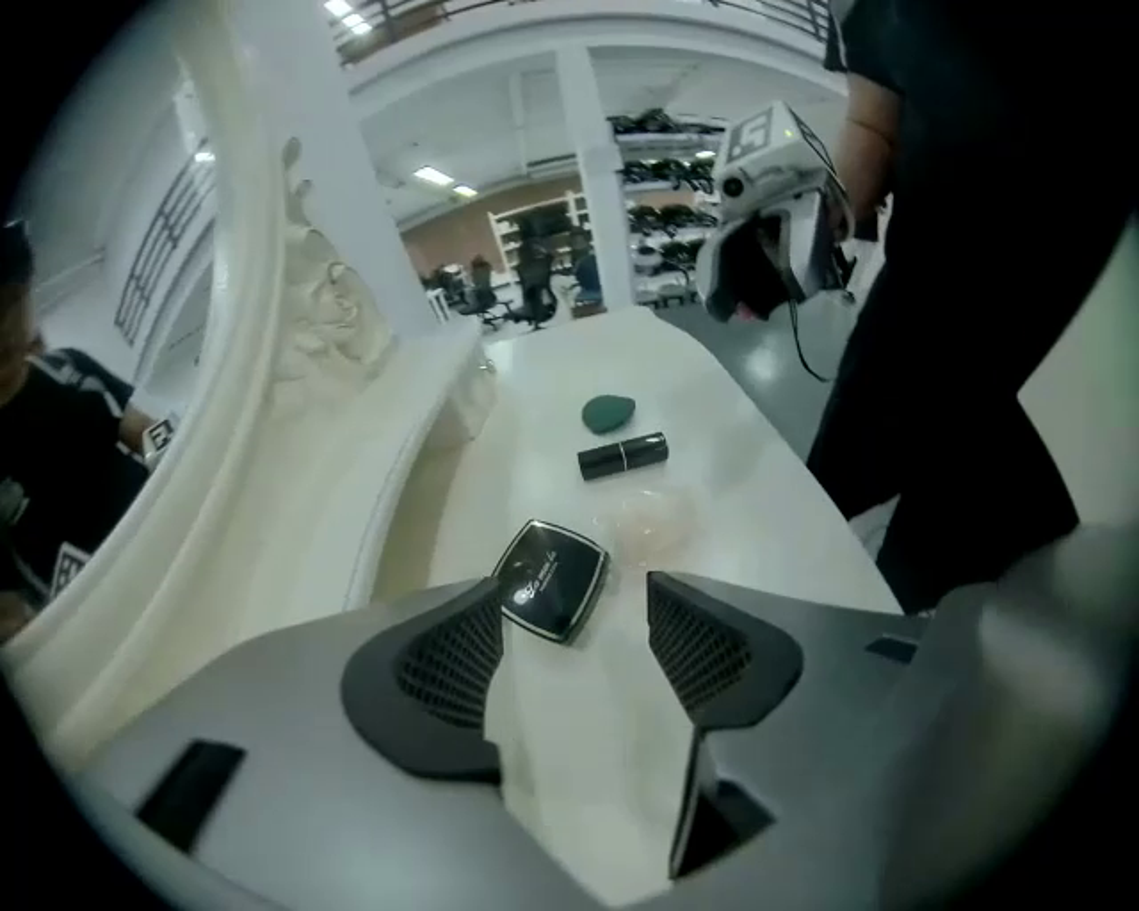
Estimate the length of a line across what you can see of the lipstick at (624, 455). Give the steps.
Physical size ≈ 7.4 cm
Endpoints: (579, 467), (665, 445)
Size in pixels = √((665 − 579)² + (467 − 445)²) = 89 px
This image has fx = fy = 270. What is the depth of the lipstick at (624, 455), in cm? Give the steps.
Distance = focal length × physical size ÷ size in pixels = 270 × 7.4 ÷ 89 = 22.4 cm
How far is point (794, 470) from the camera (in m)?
0.184
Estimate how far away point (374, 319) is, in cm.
28.4
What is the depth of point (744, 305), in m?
0.179
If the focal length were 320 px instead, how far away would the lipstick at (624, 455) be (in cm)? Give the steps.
Distance = focal length × physical size ÷ size in pixels = 320 × 7.4 ÷ 89 = 26.6 cm
